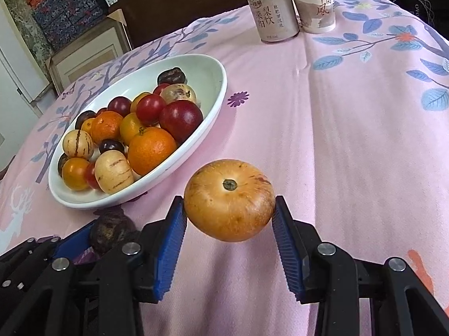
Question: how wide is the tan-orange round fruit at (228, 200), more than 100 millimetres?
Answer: No

